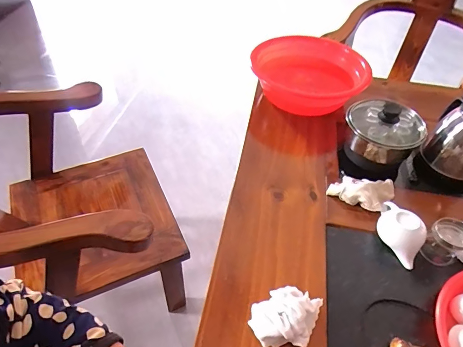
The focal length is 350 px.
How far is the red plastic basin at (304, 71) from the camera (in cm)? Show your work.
Opposite edges: (251, 69), (371, 69)
Actual span ≈ 33.6 cm
Span in pixels = 371 − 251 = 120 px
Distance = focal length × actual span / span in pixels = 350 × 33.6 / 120 = 98.0 cm
